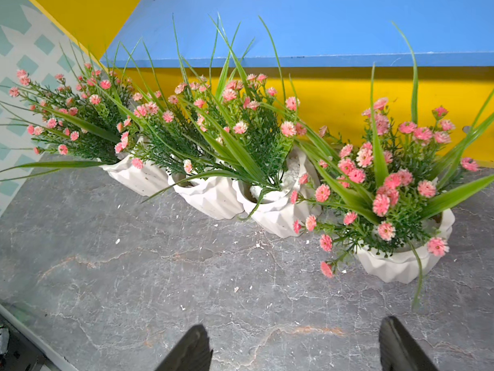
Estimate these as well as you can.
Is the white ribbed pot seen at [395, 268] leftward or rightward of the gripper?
right

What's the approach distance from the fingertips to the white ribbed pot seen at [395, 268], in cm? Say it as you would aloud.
twelve centimetres

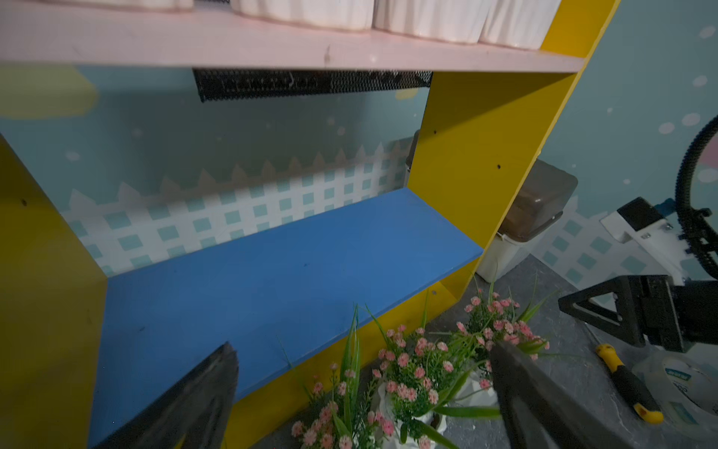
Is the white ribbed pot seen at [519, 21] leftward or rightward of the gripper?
right

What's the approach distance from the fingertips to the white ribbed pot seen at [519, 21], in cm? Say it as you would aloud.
twenty-one centimetres

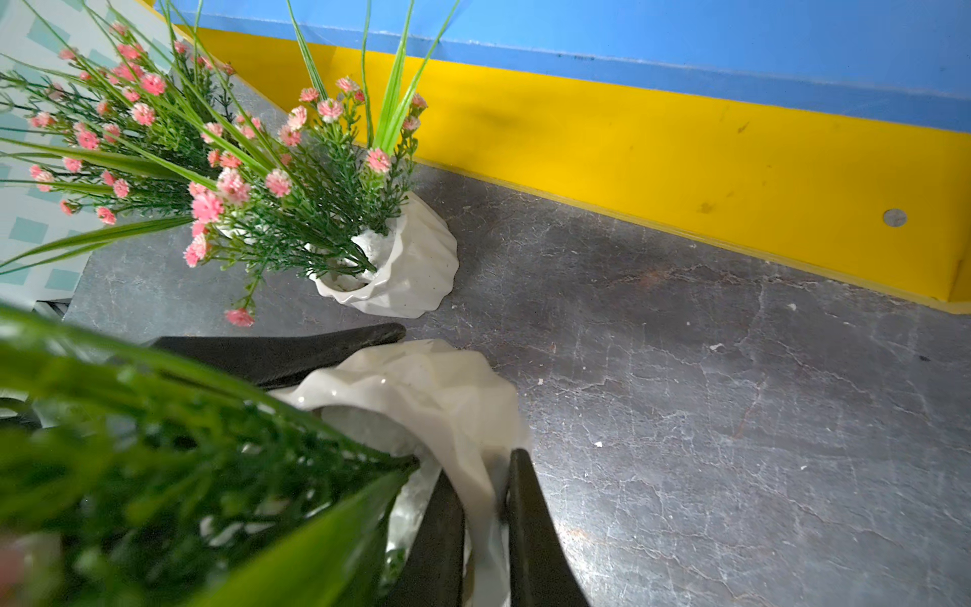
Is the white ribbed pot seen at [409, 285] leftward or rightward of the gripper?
left

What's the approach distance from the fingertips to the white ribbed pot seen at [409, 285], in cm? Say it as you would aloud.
fifteen centimetres

